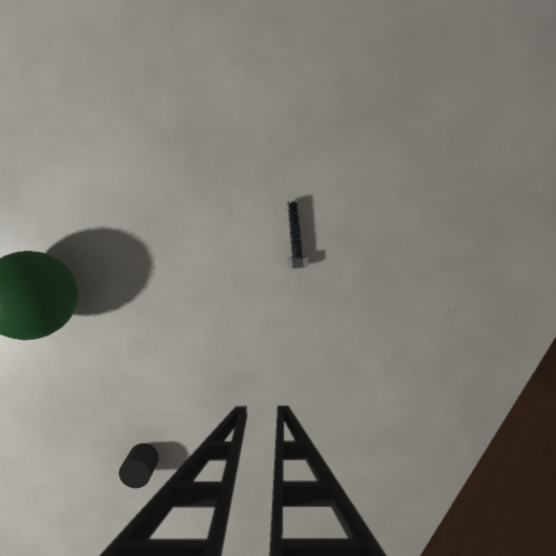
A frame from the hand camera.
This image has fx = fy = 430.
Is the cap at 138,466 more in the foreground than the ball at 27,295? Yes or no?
No
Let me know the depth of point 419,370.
Somewhere near 31.2 cm.
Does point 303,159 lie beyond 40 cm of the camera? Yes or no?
No
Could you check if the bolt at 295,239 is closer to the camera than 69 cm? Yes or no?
Yes
